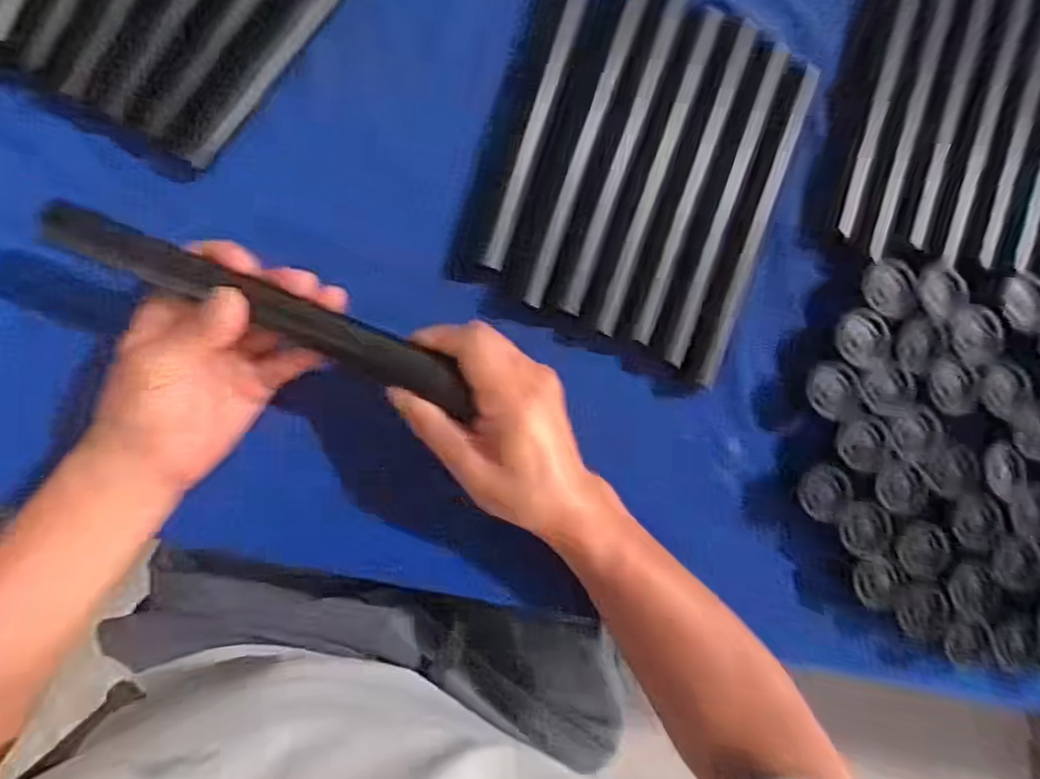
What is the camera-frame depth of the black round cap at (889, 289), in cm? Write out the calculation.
Edge pixels: (891, 258), (891, 320)
Real size across the view: about 4.1 cm
Size in the image = 320 - 258 = 62 px
Focal length: about 650 px
Distance from the camera = focal length * real size / size in the image = 650 * 4.1 / 62 = 43.0 cm
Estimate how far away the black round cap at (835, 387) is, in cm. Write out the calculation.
Edge pixels: (832, 361), (832, 421)
Real size across the view: about 4.1 cm
Size in the image = 421 - 361 = 60 px
Distance from the camera = focal length * real size / size in the image = 650 * 4.1 / 60 = 44.4 cm
